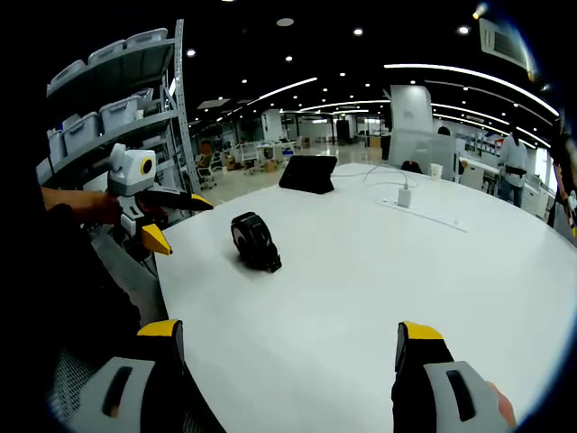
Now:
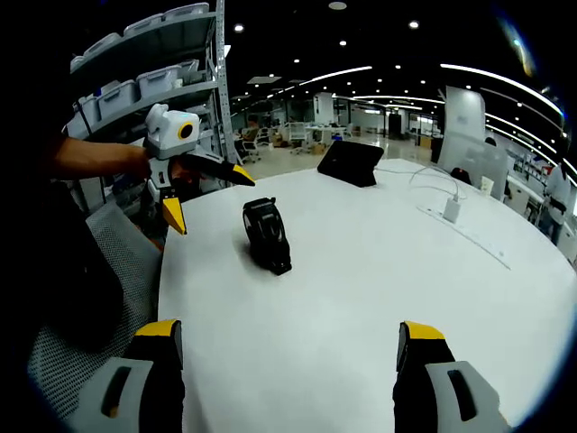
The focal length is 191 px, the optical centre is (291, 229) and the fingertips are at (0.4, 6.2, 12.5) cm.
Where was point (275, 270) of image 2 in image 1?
[269, 268]
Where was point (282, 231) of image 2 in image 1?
[269, 236]
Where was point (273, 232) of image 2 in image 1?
[264, 237]
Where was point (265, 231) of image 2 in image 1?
[256, 237]
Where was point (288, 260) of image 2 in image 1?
[277, 259]
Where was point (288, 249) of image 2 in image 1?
[275, 251]
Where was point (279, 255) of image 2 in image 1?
[270, 256]
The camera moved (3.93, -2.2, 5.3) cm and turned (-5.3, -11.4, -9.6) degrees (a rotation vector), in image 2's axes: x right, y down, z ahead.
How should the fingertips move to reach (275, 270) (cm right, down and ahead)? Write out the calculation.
Match in image 1: (269, 268)
Lens distortion: small
With the camera's turn undone = (269, 268) rotated by (5.3, 11.4, 9.6) degrees = (302, 249)
Shift in x = 302 - 275 = 27 px
Pixels from centre = 302 - 291 = 11 px
Depth = (focal length * move right - pixels from centre * move ahead) / shift = (191 * 3.93 - 11 * 5.3) / 27 = (750.63 - 58.3) / 27 = 692.33 / 27 = 25.6 cm
Right of the camera = (x - centre x) * depth / focal length = (275 - 291) * 25.6 / 191 = -2.1 cm
Down from the camera = (y - centre y) * depth / focal length = (270 - 229) * 25.6 / 191 = 5.5 cm
From the fingertips = (right, down, depth) - fingertips = (-2.1, 5.5, 25.6) - (0.4, 6.2, 12.5) = (-2.5, -0.7, 13.1) cm
Is that point where the fingertips would close? no
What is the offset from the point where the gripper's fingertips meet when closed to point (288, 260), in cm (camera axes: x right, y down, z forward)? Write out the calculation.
Match in image 1: (277, 259)
Lens distortion: small
With the camera's turn undone = (277, 259) rotated by (5.3, 11.4, 9.6) degrees = (312, 242)
Shift in x = 312 - 288 = 24 px
Pixels from centre = 312 - 291 = 21 px
Depth = (focal length * move right - pixels from centre * move ahead) / shift = (191 * 3.93 - 21 * 5.3) / 24 = (750.63 - 111.3) / 24 = 639.33 / 24 = 26.6 cm
Right of the camera = (x - centre x) * depth / focal length = (288 - 291) * 26.6 / 191 = -0.4 cm
Down from the camera = (y - centre y) * depth / focal length = (260 - 229) * 26.6 / 191 = 4.3 cm
From the fingertips = (right, down, depth) - fingertips = (-0.4, 4.3, 26.6) - (0.4, 6.2, 12.5) = (-0.8, -1.9, 14.1) cm
Is that point where the fingertips would close? no
